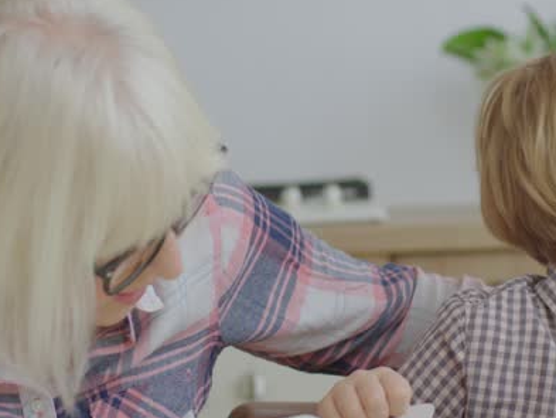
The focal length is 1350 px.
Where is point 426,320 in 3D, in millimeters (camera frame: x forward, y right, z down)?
(1395, 153, 115)

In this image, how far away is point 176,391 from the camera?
126 centimetres

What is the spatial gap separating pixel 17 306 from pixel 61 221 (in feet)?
0.23

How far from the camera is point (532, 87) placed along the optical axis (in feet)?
4.32

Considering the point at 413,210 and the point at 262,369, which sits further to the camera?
the point at 413,210

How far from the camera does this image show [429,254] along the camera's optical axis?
2390 mm

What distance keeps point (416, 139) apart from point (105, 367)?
175 cm

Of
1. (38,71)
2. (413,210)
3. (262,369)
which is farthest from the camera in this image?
(413,210)

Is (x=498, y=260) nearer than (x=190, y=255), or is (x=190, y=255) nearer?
(x=190, y=255)

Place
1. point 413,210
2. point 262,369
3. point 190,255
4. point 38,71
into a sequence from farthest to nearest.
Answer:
point 413,210, point 262,369, point 190,255, point 38,71

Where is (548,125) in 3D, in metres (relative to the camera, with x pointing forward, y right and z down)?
(1.30, 0.26, -0.08)

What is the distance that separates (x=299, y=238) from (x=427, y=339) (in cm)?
17

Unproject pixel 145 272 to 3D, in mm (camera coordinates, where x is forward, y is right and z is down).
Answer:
(978, -96, 46)

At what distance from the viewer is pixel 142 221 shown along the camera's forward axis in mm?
926

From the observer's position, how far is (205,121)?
3.24ft

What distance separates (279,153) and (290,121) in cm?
7

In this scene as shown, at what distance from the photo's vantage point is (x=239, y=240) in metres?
1.32

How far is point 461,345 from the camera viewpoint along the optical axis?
1267mm

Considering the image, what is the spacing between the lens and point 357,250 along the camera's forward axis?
238 centimetres

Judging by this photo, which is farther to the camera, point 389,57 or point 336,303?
point 389,57

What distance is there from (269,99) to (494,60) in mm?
499

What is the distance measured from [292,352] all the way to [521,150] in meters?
0.31

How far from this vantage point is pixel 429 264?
2.39 m
